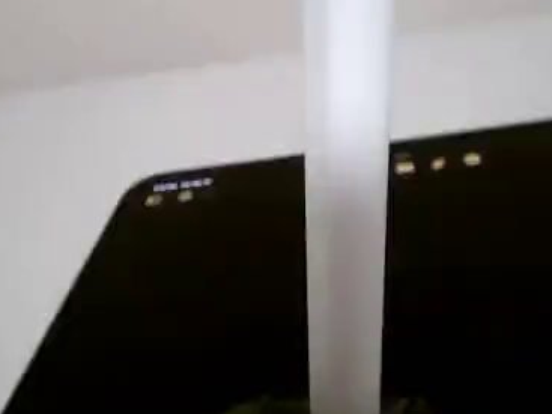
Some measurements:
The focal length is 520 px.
Input: What's the depth of the spot at pixel (9, 47) in this frame, in m?
Output: About 0.321 meters.
Input: Guess how far the spot at pixel (30, 74) is from the lens. Use m.
Output: About 0.331 meters.
Input: distance from the spot at pixel (182, 14) to the spot at pixel (9, 47), in m?
Output: About 0.115 meters.
Input: What depth would a depth sensor at the camera report for the spot at pixel (182, 14), in m?
Output: About 0.302 meters.
Input: Please report the distance between the lens and the spot at pixel (178, 41). Use m.
Output: About 0.310 meters.
Input: Give the depth of the spot at pixel (33, 80) relative to the camera. Use m.
Output: About 0.333 meters.
Input: Estimate how far from the lens the spot at pixel (74, 47) is. Use m.
Output: About 0.318 meters.
